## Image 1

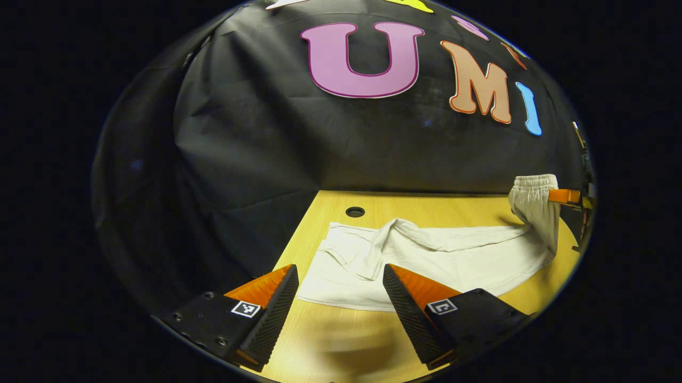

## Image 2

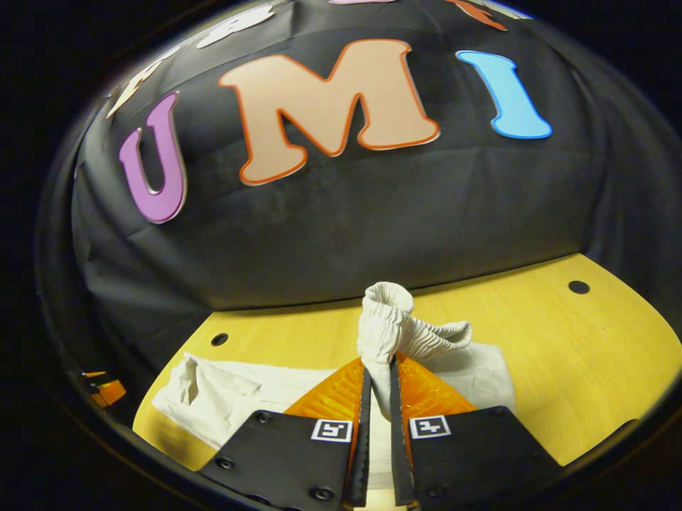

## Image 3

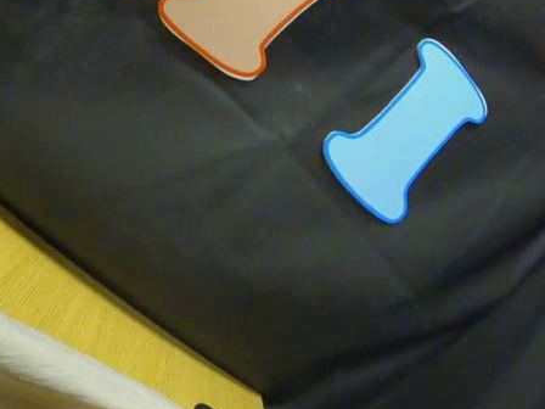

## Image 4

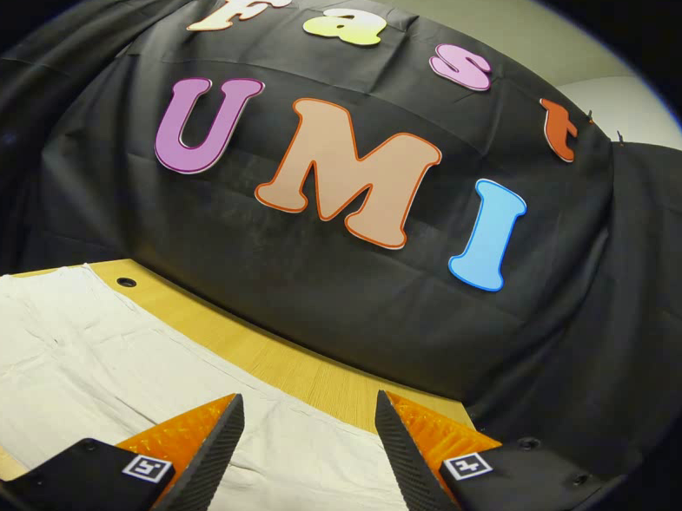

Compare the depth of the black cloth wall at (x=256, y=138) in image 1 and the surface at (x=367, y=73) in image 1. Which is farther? the black cloth wall at (x=256, y=138) in image 1
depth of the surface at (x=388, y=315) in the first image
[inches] around 7.1 inches
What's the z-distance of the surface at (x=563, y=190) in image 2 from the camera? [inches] around 14.6 inches
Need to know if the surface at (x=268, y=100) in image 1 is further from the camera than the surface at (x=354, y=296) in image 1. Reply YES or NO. YES
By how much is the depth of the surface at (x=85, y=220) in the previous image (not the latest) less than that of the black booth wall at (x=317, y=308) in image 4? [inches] 7.6 inches
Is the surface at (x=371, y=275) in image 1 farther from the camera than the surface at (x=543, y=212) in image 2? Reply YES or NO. NO
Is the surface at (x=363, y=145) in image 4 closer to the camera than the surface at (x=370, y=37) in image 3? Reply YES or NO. NO
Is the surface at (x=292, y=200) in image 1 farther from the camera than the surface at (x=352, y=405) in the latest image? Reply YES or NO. YES
